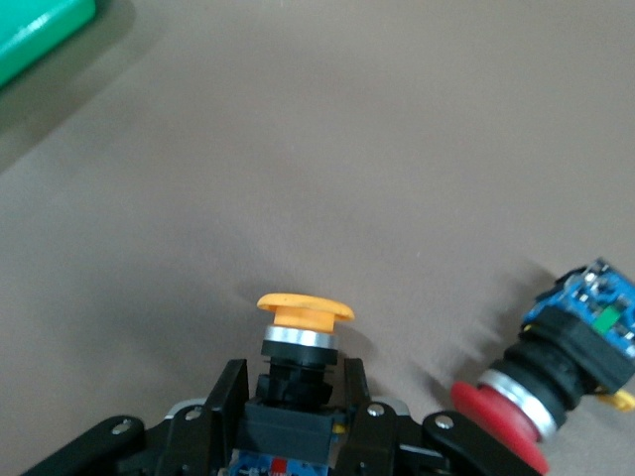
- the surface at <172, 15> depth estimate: 26 centimetres
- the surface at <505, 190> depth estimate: 19 centimetres
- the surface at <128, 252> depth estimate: 20 centimetres
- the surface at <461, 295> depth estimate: 18 centimetres
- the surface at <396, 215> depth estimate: 19 centimetres
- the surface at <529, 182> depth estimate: 19 centimetres
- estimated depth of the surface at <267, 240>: 20 centimetres
